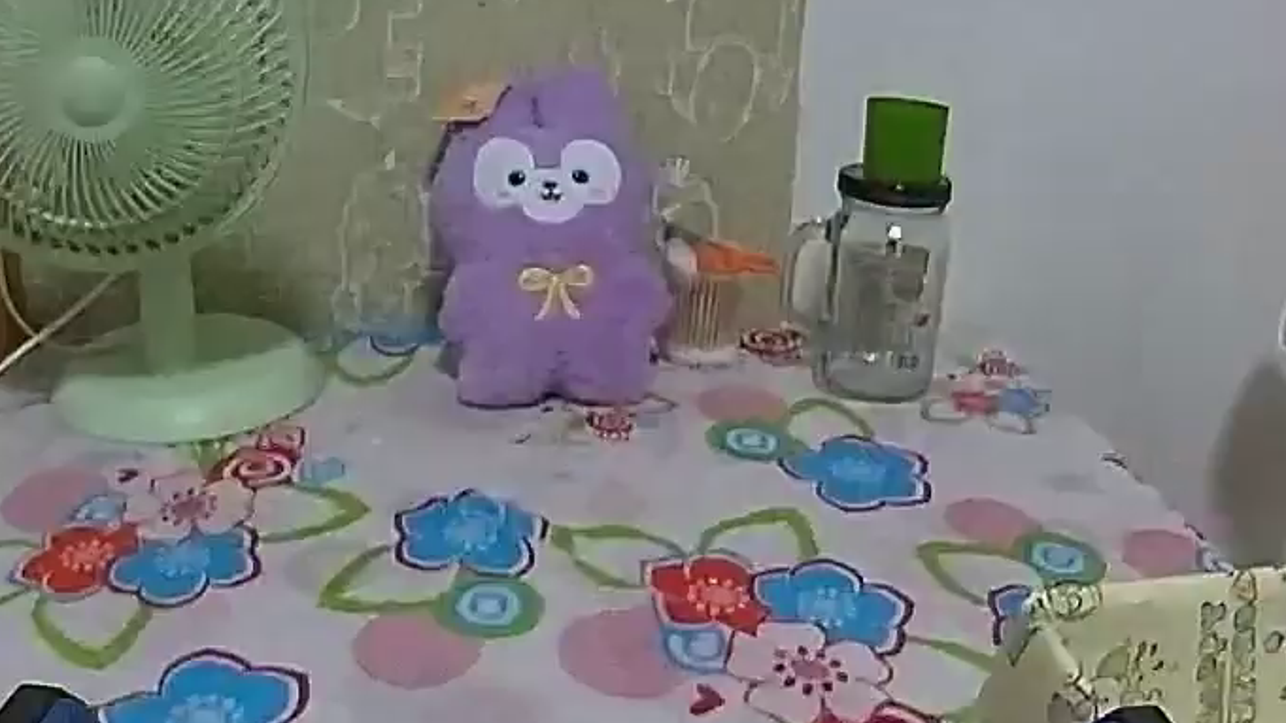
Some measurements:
After exchanging the two side halves of this picture, would the right half contain the green desk fan? Yes.
Suppose an object were set at the exact midpoint of the purple plush toy and the green desk fan. Would it show up left of the purple plush toy in the image? Yes.
